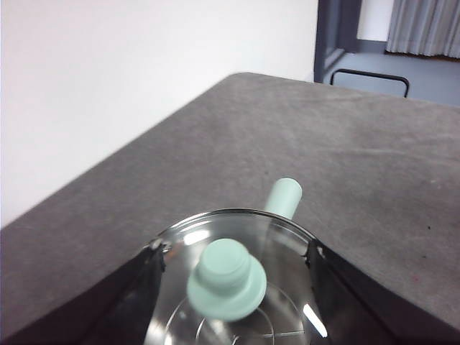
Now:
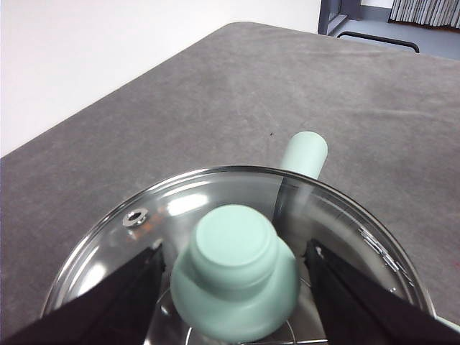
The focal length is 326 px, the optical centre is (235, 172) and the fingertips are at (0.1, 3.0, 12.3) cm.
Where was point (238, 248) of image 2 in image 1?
[226, 264]
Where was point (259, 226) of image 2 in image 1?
[239, 252]
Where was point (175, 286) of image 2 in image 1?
[190, 289]
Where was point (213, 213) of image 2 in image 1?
[213, 244]
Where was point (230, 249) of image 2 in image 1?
[221, 265]
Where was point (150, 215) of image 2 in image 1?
[173, 245]
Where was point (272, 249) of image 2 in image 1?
[246, 264]
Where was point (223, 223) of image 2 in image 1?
[217, 250]
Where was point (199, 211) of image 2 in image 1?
[205, 242]
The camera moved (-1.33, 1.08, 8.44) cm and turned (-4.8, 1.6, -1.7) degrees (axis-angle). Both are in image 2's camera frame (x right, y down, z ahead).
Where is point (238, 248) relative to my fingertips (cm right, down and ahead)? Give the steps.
Same point in image 1: (226, 264)
Lens distortion: small
With the camera's turn undone = (226, 264) rotated by (4.8, -1.6, 1.7) degrees = (215, 235)
Shift in x = 215 - 238 = -23 px
Pixels from centre = 215 - 235 = -20 px
Depth = (focal length * move right - pixels from centre * move ahead) / shift = (326 * (-1.33) - (-20) * 8.44) / (-23) = (-433.58 - (-168.8)) / (-23) = -264.78 / (-23) = 11.5 cm
Right of the camera = (x - centre x) * depth / focal length = (238 - 235) * 11.5 / 326 = 0.1 cm
Down from the camera = (y - centre y) * depth / focal length = (248 - 172) * 11.5 / 326 = 2.7 cm
From the fingertips = (right, down, depth) - fingertips = (0.1, 2.7, 11.5) - (0.1, 3.0, 12.3) = (0.0, -0.3, -0.8) cm
Between the fingers? yes
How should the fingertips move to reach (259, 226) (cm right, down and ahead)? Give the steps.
Same point in image 1: (239, 252)
Lens distortion: small
With the camera's turn undone = (239, 252) rotated by (4.8, -1.6, 1.7) degrees = (228, 224)
Shift in x = 228 - 259 = -31 px
Pixels from centre = 228 - 235 = -7 px
Depth = (focal length * move right - pixels from centre * move ahead) / shift = (326 * (-1.33) - (-7) * 8.44) / (-31) = (-433.58 - (-59.08)) / (-31) = -374.5 / (-31) = 12.1 cm
Right of the camera = (x - centre x) * depth / focal length = (259 - 235) * 12.1 / 326 = 0.9 cm
Down from the camera = (y - centre y) * depth / focal length = (226 - 172) * 12.1 / 326 = 2.0 cm
From the fingertips = (right, down, depth) - fingertips = (0.9, 2.0, 12.1) - (0.1, 3.0, 12.3) = (0.8, -1.0, -0.2) cm
Between the fingers? yes
